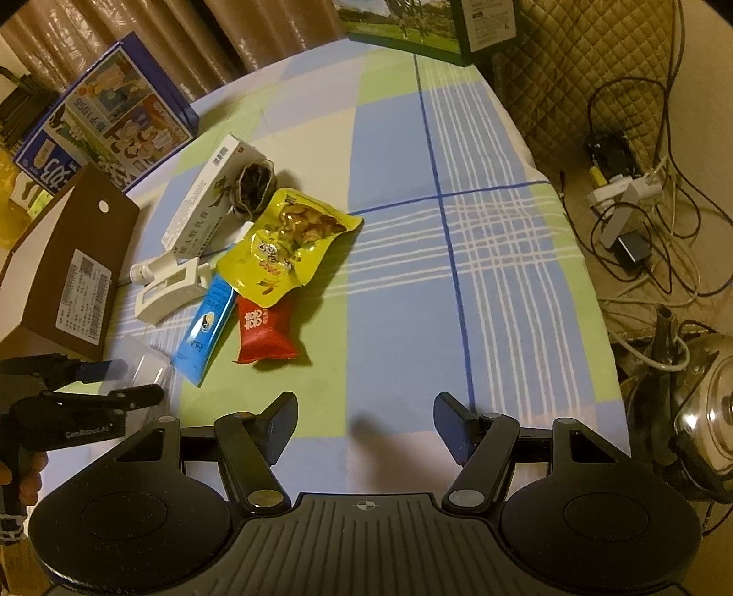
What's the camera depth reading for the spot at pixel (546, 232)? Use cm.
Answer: 21.6cm.
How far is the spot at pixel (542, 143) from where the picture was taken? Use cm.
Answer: 56.7cm.
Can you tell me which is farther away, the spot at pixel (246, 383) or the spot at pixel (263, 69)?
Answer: The spot at pixel (263, 69).
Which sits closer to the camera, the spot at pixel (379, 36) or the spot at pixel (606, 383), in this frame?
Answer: The spot at pixel (606, 383).
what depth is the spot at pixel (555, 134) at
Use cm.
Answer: 54.2cm.
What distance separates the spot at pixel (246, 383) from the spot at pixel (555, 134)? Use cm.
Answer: 69.5cm.
